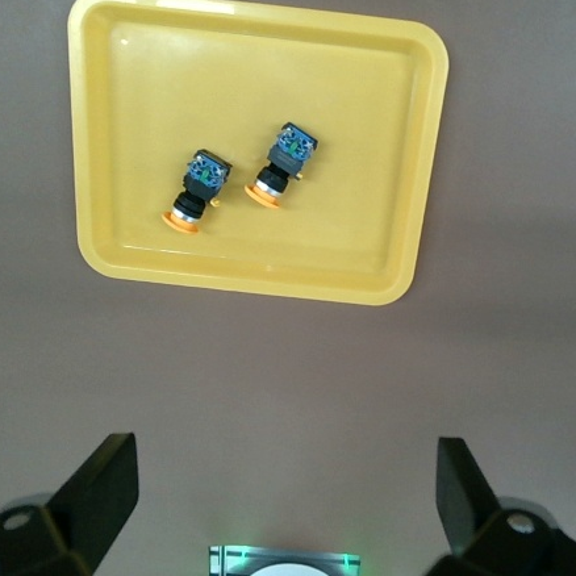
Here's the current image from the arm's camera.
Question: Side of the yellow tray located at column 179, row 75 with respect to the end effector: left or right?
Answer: left

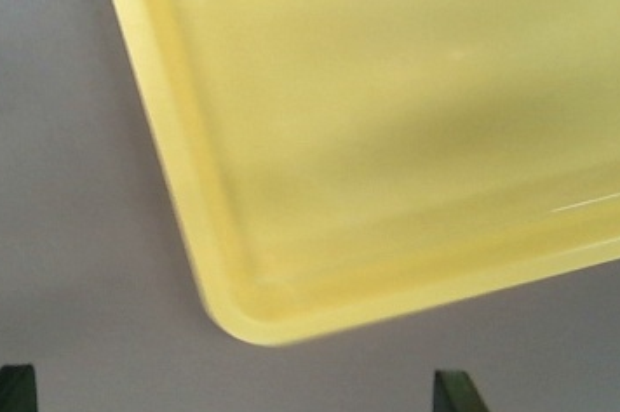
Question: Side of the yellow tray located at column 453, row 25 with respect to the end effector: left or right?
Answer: right

